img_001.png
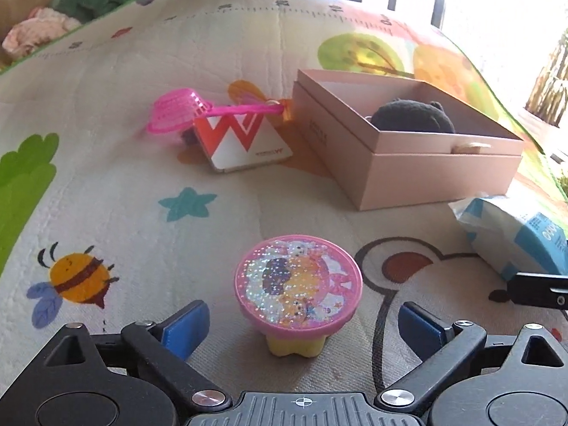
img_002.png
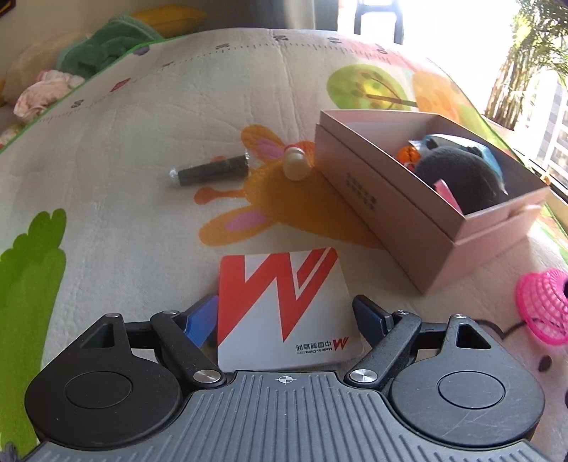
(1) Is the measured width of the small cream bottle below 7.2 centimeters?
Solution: Yes
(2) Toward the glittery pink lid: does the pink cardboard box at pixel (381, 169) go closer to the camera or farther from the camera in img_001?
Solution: Closer
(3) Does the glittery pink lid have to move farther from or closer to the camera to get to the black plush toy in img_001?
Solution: Farther
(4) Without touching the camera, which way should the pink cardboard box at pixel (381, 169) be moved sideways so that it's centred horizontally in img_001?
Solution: Left
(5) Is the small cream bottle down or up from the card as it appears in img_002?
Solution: Up
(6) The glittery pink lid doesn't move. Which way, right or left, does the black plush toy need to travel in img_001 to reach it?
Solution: Left
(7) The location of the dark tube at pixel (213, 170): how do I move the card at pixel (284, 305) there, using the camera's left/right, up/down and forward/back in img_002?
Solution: Left 7.5 centimeters / up 10.5 centimeters / forward 13.1 centimeters
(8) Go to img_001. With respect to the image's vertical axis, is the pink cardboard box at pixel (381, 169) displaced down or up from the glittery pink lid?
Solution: Up
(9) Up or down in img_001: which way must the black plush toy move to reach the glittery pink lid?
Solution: Down
